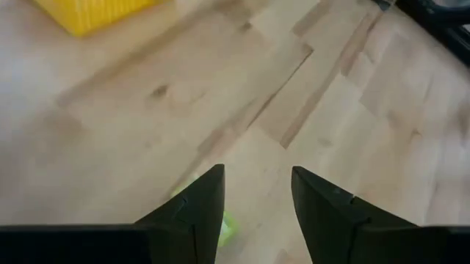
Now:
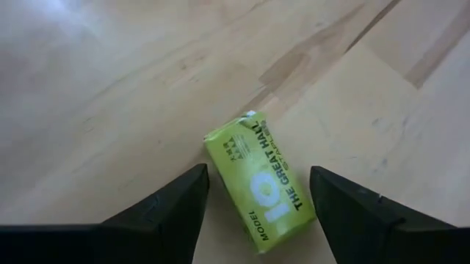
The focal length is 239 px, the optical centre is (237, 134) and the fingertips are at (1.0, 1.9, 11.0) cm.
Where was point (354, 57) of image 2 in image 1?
[251, 133]
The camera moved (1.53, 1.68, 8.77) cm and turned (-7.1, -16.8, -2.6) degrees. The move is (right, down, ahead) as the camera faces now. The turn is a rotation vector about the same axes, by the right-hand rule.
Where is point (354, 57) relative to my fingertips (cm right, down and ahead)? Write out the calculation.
Match in image 1: (251, 133)
Lens distortion: small
Corrected for the turn = (251, 133) rotated by (7.1, 16.8, 2.6) degrees = (326, 104)
Shift in y = 104 - 57 = 47 px
Pixels from centre = 104 - 134 = -30 px
Depth = (focal length * move down - pixels from centre * move ahead) / shift = (239 * 1.68 - (-30) * 8.77) / 47 = (401.52 - (-263.1)) / 47 = 664.62 / 47 = 14.1 cm
Right of the camera = (x - centre x) * depth / focal length = (354 - 237) * 14.1 / 239 = 6.9 cm
Down from the camera = (y - centre y) * depth / focal length = (57 - 134) * 14.1 / 239 = -4.5 cm
From the fingertips = (right, down, depth) - fingertips = (6.9, -4.5, 14.1) - (1.0, 1.9, 11.0) = (5.9, -6.4, 3.1) cm
Between the fingers? no
